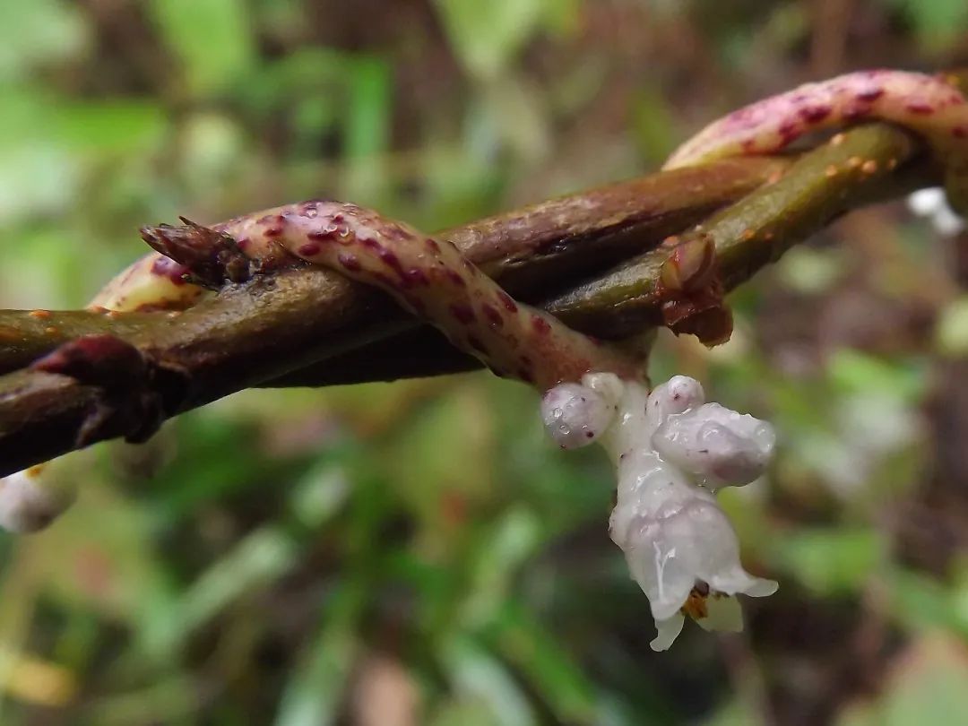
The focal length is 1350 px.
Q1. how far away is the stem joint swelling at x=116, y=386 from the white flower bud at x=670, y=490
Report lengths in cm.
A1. Roughly 1.2 cm in a straight line.

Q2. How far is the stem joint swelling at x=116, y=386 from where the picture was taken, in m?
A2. Around 0.028 m.

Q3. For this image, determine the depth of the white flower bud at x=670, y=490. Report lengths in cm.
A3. Maybe 3.1 cm.

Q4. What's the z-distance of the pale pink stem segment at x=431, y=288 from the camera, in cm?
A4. It's 3.1 cm away.

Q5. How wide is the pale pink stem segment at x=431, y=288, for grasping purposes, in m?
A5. Something like 0.002 m.

